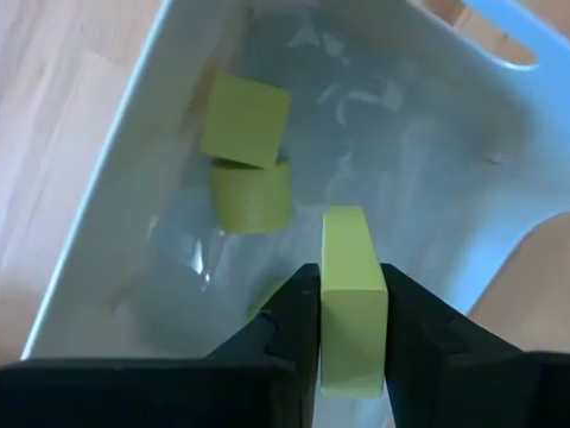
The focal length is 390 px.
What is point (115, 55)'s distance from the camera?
0.168 meters

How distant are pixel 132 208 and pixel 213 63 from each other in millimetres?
75

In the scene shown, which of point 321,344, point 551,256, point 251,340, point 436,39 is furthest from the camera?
point 551,256

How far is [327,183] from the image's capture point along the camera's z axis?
0.613ft

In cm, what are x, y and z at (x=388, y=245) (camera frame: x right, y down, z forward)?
(5.5, 1.6, 19.8)

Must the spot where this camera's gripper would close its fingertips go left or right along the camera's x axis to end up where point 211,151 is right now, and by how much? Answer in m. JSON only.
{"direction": "left", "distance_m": 0.046}

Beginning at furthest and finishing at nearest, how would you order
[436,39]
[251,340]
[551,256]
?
[551,256] > [436,39] > [251,340]

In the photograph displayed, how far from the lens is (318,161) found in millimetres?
184

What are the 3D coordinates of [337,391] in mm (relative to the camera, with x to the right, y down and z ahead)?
(12, 41, 88)

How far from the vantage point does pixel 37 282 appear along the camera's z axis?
199 mm

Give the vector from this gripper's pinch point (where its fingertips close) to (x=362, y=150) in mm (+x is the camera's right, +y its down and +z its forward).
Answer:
(19, -50, 74)

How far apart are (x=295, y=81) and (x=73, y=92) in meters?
0.096

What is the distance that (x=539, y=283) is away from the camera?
210 mm

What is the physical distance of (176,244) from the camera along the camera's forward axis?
0.195m

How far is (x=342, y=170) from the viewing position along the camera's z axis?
0.185m

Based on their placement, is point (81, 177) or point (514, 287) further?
point (514, 287)

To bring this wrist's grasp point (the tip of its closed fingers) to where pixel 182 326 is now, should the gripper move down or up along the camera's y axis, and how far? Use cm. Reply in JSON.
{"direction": "down", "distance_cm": 4.0}

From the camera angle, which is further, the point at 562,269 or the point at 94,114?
the point at 562,269

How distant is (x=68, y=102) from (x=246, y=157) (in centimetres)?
8.7

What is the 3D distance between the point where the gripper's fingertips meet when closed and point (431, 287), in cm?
11.8

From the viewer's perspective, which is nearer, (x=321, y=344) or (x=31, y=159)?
(x=321, y=344)

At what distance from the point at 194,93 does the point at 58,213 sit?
3.41 inches

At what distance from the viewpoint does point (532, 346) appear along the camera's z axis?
223mm

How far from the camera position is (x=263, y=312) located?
0.248ft

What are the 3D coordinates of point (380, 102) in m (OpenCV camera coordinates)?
(0.044, -0.051, 0.176)

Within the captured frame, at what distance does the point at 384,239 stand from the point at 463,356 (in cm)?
14.1

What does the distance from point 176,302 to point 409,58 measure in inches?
6.50
